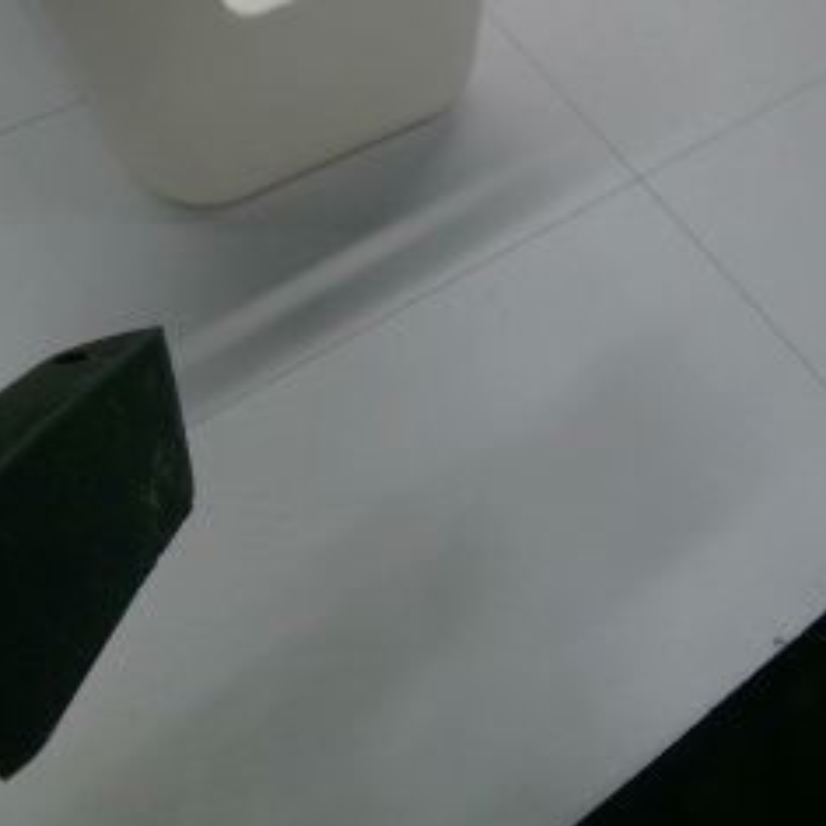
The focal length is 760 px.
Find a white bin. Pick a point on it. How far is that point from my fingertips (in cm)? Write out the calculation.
Where the fingertips would meet: pixel (541, 387), depth ≈ 10.8 cm
White bin: pixel (243, 89), depth ≈ 15.0 cm
Forward = object depth − fingertip depth = 15.0 − 10.8 = 4.2 cm
Right of the fingertips ≈ -5.7 cm
Down from the fingertips ≈ -6.1 cm
Straight-line distance = √(forward² + right² + down²) = √(4.2² + (-5.7)² + (-6.1)²) = 9.3 cm
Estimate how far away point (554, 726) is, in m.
0.144
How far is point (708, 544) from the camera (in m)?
0.161
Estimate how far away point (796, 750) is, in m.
0.146
